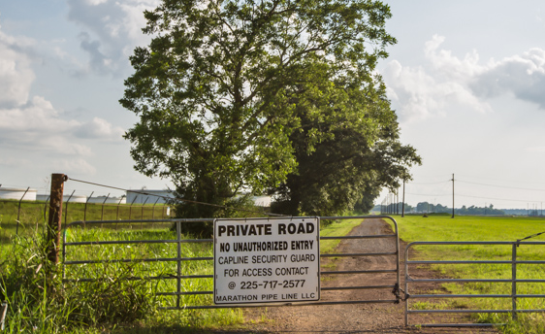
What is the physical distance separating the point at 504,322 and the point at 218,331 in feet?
15.0

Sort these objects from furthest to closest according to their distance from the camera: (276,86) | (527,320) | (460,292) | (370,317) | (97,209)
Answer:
(97,209) → (276,86) → (460,292) → (370,317) → (527,320)

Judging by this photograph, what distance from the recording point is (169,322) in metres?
8.64

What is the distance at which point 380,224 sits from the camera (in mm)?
63463

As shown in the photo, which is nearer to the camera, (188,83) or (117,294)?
(117,294)

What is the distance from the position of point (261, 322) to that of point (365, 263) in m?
10.5

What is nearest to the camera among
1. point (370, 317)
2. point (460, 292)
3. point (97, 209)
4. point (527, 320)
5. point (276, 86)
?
point (527, 320)

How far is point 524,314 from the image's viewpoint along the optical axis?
849 cm

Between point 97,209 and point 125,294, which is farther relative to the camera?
point 97,209

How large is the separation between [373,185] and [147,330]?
42323 mm

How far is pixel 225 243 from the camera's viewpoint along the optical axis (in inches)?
353

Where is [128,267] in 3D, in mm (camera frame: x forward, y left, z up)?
(8679, 2278, -1589)

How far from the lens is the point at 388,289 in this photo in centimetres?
1290

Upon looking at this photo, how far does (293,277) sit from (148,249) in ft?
9.52

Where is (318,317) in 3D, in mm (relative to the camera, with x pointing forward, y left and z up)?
(9736, -838, -2725)

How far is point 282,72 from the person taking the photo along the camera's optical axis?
2580cm

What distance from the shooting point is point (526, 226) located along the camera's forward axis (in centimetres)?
6500

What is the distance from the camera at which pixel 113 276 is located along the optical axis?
8.66 metres

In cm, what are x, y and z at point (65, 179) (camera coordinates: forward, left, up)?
(876, 330, -19)

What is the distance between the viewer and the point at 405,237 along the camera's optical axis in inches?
1382

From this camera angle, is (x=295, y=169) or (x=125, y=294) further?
(x=295, y=169)

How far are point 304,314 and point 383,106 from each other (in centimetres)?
2139

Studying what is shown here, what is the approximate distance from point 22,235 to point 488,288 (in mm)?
10443
